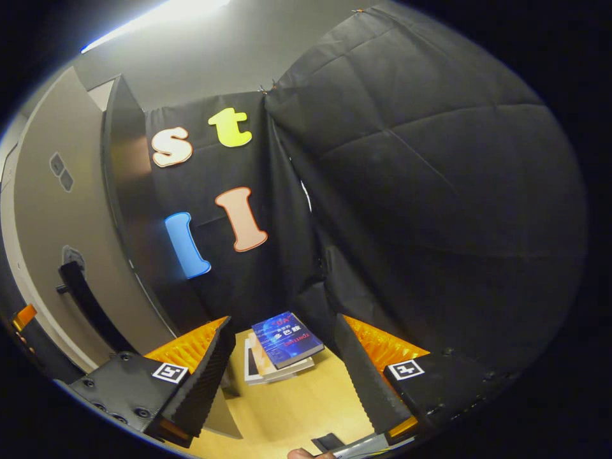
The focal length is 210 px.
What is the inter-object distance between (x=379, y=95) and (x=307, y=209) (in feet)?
2.16

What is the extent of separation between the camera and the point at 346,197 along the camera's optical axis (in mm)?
732

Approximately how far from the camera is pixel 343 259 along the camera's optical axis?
3.033 ft

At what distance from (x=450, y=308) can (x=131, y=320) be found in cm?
80.9

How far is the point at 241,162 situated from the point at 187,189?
0.943 ft

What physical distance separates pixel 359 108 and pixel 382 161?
19.1 centimetres

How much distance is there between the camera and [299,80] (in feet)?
2.04

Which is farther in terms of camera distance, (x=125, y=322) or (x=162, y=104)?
(x=162, y=104)

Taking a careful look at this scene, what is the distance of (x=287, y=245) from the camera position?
0.97 metres

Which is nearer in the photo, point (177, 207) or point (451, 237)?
point (451, 237)

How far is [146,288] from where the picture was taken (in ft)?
0.86

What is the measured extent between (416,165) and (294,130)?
1.848 feet

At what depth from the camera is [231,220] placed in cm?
83.9

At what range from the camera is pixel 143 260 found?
0.28 meters

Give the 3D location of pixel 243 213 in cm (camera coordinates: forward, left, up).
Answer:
(86.5, 27.4, 7.9)

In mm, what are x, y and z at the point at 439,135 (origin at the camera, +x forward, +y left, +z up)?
(336, -303, 234)

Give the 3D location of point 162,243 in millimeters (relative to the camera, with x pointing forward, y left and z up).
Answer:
(438, 374, -41)

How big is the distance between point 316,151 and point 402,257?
52.8 cm

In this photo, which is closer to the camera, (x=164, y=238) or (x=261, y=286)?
(x=164, y=238)

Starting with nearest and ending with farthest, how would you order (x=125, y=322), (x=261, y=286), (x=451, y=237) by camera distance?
(x=125, y=322), (x=451, y=237), (x=261, y=286)

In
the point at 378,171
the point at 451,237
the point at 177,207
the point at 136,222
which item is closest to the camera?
the point at 136,222

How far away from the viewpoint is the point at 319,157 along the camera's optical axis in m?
0.74

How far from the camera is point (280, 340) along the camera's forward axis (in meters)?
0.56
